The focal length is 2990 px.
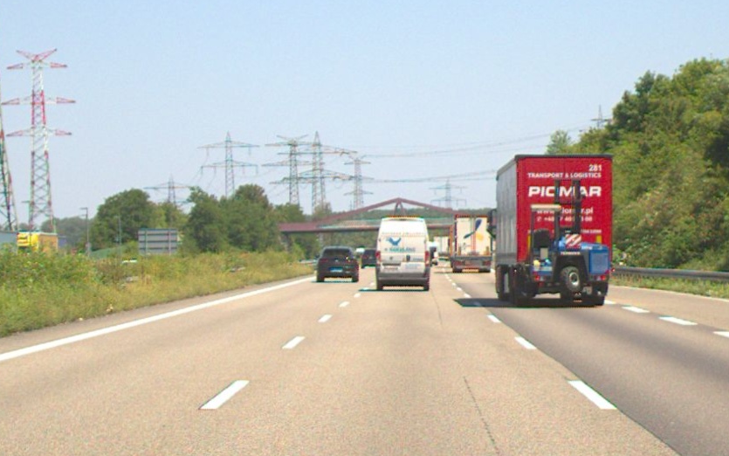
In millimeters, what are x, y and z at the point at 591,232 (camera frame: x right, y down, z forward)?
(5866, 128, 77142)

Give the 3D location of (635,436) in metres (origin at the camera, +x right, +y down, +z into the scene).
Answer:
(2.14, 1.64, 23.63)

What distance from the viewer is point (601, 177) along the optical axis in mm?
78323

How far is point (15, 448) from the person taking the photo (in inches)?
865

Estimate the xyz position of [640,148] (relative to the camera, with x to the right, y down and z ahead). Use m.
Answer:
(7.20, -2.06, 78.10)

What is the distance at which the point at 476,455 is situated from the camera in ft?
69.9

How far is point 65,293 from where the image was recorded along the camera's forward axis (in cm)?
5881

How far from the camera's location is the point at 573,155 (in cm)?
7846

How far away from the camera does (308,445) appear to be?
22403 millimetres

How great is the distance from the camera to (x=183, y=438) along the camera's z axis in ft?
76.8

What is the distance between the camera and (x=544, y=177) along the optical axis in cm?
7780

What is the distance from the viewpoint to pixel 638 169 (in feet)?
256
